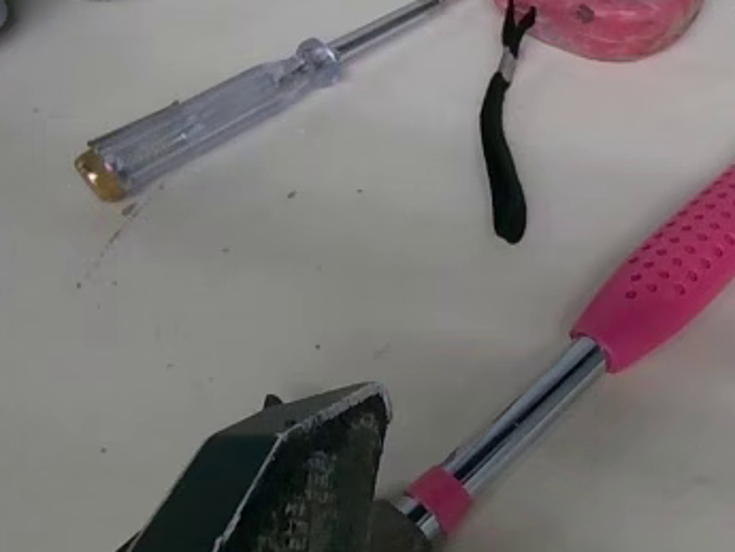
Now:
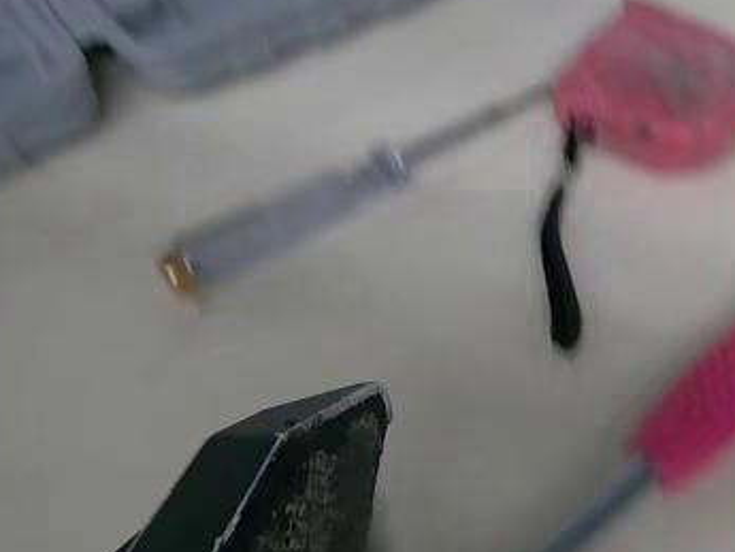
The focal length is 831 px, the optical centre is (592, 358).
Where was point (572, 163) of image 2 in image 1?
[511, 51]
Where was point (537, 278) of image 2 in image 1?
[478, 167]
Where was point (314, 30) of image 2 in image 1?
out of view
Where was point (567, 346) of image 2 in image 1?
[510, 232]
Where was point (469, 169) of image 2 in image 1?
[404, 60]
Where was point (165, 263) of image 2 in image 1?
[84, 165]
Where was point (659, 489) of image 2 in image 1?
[607, 372]
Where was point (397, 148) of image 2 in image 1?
[328, 41]
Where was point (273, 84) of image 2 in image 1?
out of view
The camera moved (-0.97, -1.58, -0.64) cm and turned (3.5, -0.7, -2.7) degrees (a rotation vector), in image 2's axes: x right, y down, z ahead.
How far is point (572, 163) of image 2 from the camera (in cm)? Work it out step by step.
Same point in image 1: (511, 51)
Lens distortion: small
Without the rotation = (511, 51) rotated by (-3.5, 0.7, 2.7) degrees = (536, 105)
Parallax in y = 105 - 163 = -58 px
Pixels from centre = 105 - 358 = -253 px
Depth = (focal length * move down - pixels from centre * move ahead) / parallax = (831 * (-1.58) - (-253) * (-0.64)) / (-58) = (-1312.98 - 161.92) / (-58) = -1474.9 / (-58) = 25.4 cm
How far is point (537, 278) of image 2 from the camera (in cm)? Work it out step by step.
Same point in image 1: (478, 167)
Lens distortion: small
Without the rotation = (478, 167) rotated by (-3.5, 0.7, 2.7) degrees = (497, 215)
Parallax in y = 215 - 278 = -63 px
Pixels from centre = 215 - 358 = -143 px
Depth = (focal length * move down - pixels from centre * move ahead) / parallax = (831 * (-1.58) - (-143) * (-0.64)) / (-63) = (-1312.98 - 91.52) / (-63) = -1404.5 / (-63) = 22.3 cm
